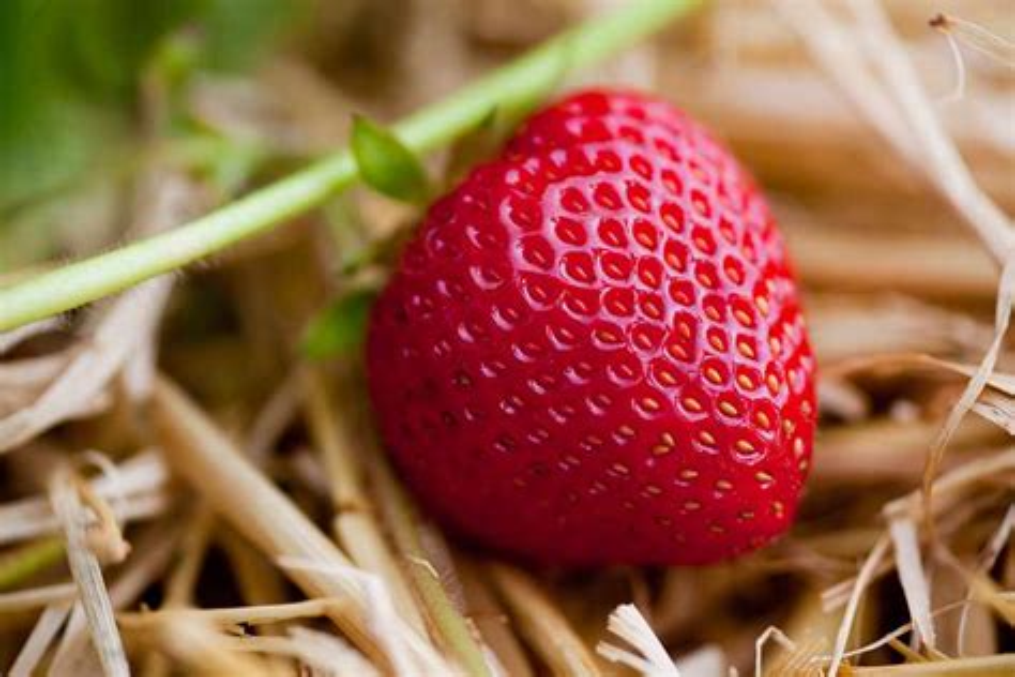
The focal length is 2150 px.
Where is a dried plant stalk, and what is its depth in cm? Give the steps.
Location: (249, 491)
Edge pixels: (155, 388), (377, 652)
Apparent span = √((377 − 155)² + (652 − 388)²) = 345 px
True span ≈ 2.7 cm
Depth = focal length × true span / apparent span = 2150 × 2.7 / 345 = 16.8 cm
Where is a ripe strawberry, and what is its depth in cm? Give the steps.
Location: (598, 348)
Edge pixels: (564, 103), (632, 562)
Apparent span = √((632 − 564)² + (562 − 103)²) = 464 px
True span ≈ 3.3 cm
Depth = focal length × true span / apparent span = 2150 × 3.3 / 464 = 15.3 cm
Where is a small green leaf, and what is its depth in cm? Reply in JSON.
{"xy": [388, 163], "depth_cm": 16.3}
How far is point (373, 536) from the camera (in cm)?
16.2
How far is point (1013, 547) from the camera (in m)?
0.163
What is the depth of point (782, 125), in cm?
20.5
